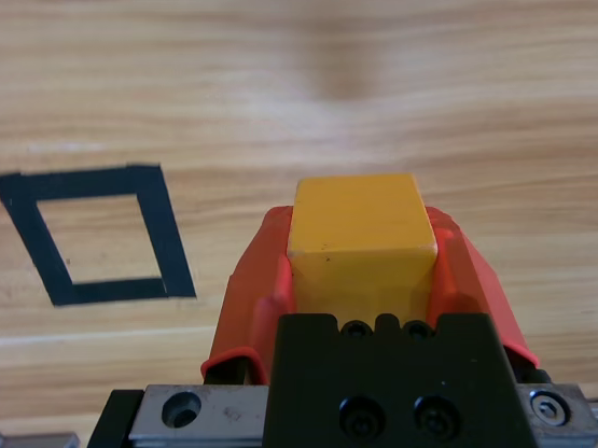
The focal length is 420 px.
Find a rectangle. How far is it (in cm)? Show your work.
Location: (166, 238)
Edges: (23, 240), (178, 229)
Size in pixels = √((178 − 23)² + (240 − 229)²) = 155 px
Actual size ≈ 10.0 cm
Depth = focal length × actual size ÷ size in pixels = 420 × 10.0 ÷ 155 = 27.1 cm
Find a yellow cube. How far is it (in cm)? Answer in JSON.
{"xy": [361, 220], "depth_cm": 12.2}
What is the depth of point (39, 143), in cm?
23.6
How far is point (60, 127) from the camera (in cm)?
23.2
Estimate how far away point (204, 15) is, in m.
0.207
